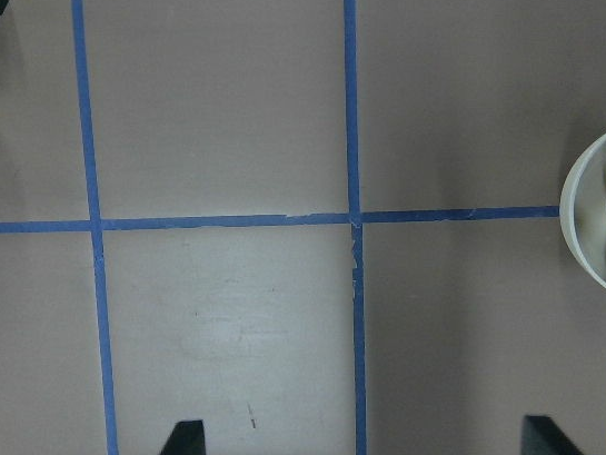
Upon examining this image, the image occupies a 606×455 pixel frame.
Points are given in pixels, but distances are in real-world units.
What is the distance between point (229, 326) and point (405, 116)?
25.2cm

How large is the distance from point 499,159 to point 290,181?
188 mm

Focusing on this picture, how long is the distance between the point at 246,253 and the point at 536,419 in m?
0.363

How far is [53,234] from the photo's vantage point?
1.606 ft

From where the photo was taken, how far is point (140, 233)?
48.4 centimetres

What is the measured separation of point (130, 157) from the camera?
1.570 ft

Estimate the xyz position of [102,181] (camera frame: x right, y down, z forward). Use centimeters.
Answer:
(-18.4, -4.2, 48.2)

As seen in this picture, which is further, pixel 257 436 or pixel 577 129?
pixel 257 436

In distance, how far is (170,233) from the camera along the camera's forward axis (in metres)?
0.482

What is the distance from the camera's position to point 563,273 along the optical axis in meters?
0.462

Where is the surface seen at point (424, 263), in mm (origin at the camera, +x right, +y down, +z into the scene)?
(111, 33, 469)

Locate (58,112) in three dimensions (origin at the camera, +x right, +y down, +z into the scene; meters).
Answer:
(-0.222, -0.104, 0.480)

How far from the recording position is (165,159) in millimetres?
477

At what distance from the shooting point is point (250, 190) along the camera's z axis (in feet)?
1.554

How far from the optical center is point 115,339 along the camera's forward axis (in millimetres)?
494

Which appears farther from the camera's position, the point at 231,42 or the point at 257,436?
the point at 257,436

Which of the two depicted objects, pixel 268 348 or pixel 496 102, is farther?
pixel 268 348

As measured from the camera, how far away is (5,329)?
0.501 m

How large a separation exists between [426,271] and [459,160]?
0.105m

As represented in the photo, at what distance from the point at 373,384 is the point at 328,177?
0.199m

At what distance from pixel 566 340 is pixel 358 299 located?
19.6cm
